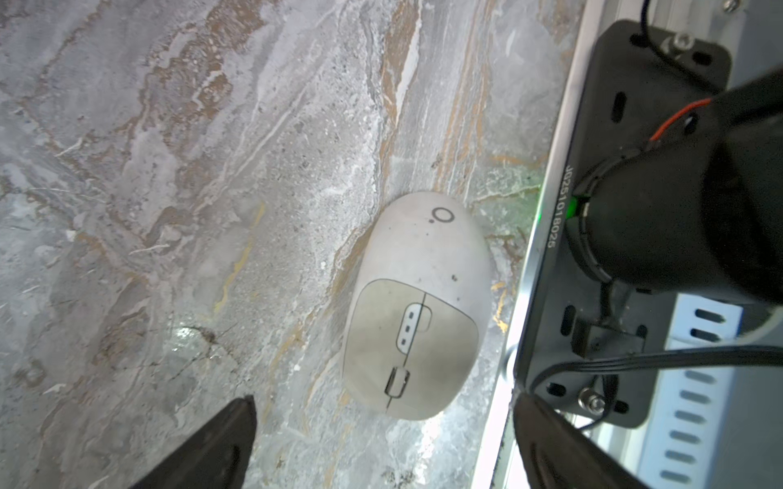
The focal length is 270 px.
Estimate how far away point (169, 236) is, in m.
0.147
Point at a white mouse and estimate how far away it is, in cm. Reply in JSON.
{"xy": [420, 311], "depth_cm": 11.3}
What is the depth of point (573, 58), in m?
0.151
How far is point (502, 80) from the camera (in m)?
0.151
